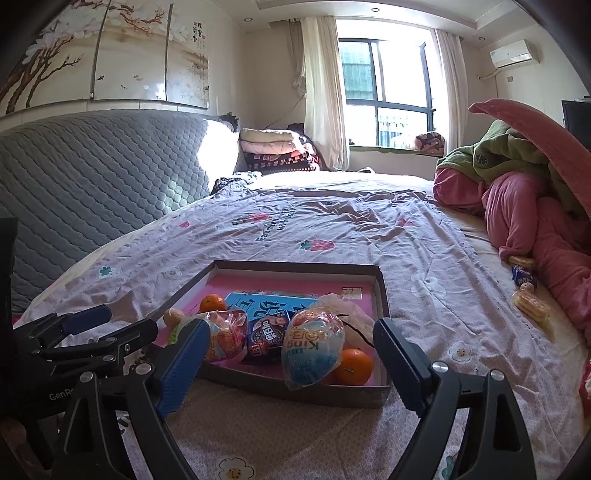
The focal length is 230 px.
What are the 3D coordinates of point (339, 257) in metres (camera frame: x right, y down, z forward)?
(0.094, -0.002, 0.455)

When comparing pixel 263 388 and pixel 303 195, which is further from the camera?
pixel 303 195

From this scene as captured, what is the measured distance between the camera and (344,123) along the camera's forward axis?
7.338 ft

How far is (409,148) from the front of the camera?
94.52 inches

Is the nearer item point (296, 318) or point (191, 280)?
point (296, 318)

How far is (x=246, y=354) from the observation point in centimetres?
21.2

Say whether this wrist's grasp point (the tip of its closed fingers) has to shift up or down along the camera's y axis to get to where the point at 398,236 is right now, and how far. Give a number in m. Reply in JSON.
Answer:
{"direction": "up", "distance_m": 0.090}

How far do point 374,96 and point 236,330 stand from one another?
371.3cm

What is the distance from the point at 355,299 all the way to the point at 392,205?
1.831 feet

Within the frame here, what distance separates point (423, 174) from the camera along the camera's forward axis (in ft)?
7.881

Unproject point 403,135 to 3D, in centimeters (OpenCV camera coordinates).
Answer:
(169.6, -189.2, 280.6)

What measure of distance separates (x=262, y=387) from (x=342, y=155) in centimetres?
262.6

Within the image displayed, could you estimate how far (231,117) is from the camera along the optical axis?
165.2cm

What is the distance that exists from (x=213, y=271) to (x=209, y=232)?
0.227m

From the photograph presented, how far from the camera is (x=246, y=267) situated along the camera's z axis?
0.409 metres

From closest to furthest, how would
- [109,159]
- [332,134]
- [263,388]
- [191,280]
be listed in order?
[263,388]
[191,280]
[109,159]
[332,134]

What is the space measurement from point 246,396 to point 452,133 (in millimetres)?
3109

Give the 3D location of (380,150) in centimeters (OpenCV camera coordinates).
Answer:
(107.9, -133.7, 242.9)

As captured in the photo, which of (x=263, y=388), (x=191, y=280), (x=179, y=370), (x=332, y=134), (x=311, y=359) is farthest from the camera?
(x=332, y=134)

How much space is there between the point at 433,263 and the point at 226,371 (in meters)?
0.410

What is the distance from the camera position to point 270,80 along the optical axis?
218.8 centimetres

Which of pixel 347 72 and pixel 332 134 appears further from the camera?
pixel 347 72

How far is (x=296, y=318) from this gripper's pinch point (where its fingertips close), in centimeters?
6.3

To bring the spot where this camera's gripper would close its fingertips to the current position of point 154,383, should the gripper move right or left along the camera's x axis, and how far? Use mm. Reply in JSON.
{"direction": "left", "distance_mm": 51}

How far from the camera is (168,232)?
25.34 inches

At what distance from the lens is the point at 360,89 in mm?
2613

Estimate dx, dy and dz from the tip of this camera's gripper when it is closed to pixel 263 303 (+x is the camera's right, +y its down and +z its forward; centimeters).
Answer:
(-4.4, 3.0, 20.0)
